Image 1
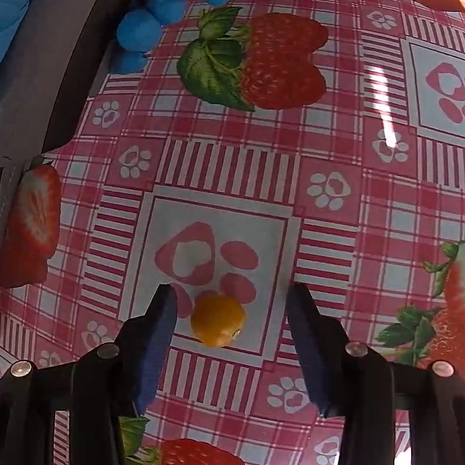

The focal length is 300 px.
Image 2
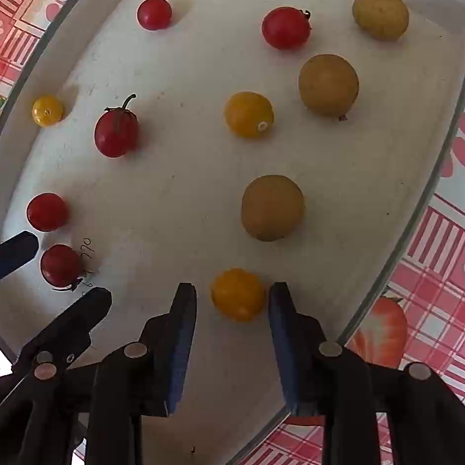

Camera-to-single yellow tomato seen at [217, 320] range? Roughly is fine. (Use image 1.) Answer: 4 inches.
